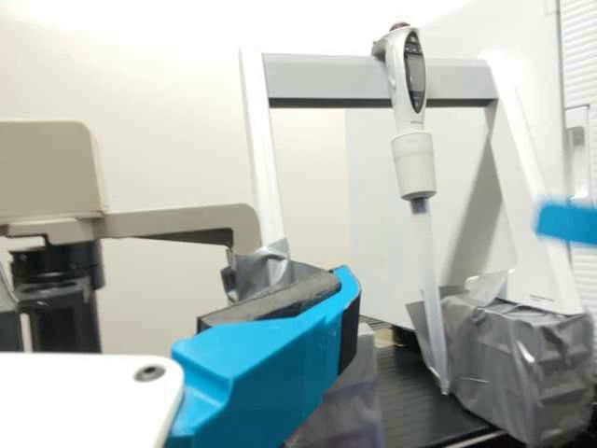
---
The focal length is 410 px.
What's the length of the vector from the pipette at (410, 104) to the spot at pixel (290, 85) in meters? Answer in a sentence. My estimate is 0.114 meters.
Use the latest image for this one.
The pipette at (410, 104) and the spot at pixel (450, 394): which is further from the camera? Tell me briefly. The spot at pixel (450, 394).
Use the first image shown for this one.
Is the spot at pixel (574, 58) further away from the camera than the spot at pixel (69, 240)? Yes.
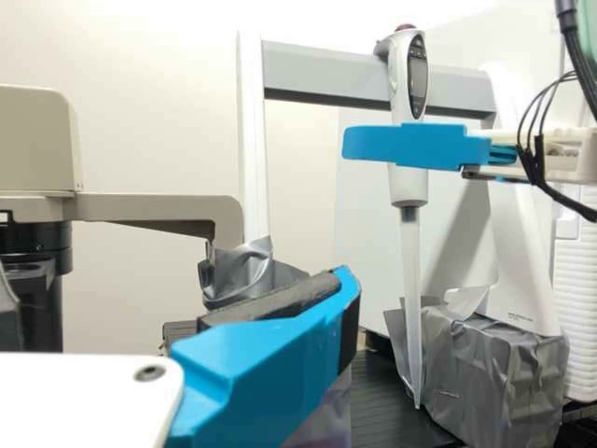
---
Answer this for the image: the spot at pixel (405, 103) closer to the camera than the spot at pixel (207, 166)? Yes.
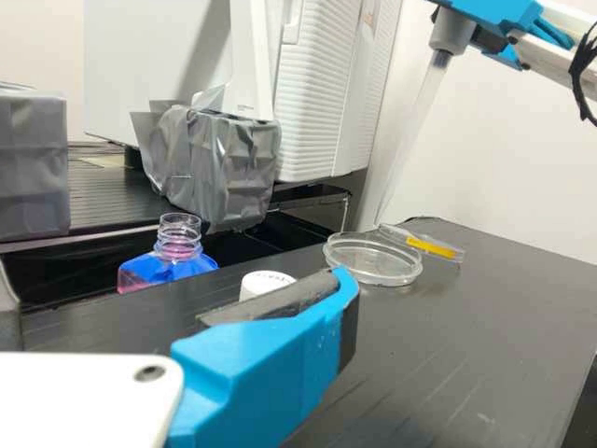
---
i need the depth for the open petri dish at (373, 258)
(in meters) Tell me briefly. Roughly 0.404 meters.
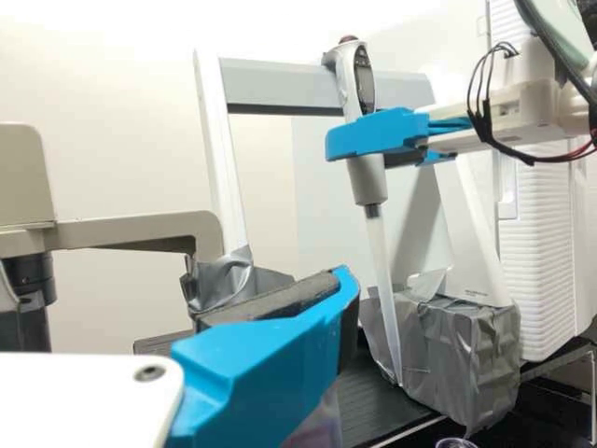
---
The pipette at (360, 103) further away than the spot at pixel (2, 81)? No.
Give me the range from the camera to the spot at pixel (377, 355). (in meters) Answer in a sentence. It's roughly 0.540 meters from the lens.
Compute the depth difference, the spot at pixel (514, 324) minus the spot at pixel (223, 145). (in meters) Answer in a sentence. My estimate is 0.087 meters.
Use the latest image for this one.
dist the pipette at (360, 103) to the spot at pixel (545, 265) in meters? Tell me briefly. approx 0.281 meters
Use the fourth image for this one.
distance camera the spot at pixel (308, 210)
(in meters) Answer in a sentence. I'd say 0.706 meters.
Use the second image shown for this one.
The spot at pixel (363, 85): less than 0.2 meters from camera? No.
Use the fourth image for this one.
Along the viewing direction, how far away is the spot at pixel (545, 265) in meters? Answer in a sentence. It's about 0.466 meters away.
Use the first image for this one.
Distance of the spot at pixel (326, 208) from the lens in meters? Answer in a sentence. Its depth is about 1.231 meters.
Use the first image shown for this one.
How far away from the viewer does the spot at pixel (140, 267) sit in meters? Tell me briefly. Somewhere near 1.094 meters.
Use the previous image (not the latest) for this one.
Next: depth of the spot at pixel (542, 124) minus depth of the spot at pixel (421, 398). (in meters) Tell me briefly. Roughly 0.415 meters farther from the camera.
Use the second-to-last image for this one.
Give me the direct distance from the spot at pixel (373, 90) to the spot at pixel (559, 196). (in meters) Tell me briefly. approx 0.334 meters
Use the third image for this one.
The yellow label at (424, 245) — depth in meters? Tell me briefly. About 0.450 meters from the camera.
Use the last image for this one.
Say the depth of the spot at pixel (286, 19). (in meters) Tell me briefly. 1.216 meters or so.
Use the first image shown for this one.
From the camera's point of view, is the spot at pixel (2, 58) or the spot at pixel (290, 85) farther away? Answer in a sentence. The spot at pixel (2, 58) is further away.
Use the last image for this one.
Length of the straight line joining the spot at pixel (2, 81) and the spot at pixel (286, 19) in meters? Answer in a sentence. They're about 0.757 meters apart.
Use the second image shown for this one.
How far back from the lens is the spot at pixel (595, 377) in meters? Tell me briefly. Roughly 0.405 meters from the viewpoint.
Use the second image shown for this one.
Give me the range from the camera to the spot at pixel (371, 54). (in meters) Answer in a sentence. Its depth is about 0.403 meters.
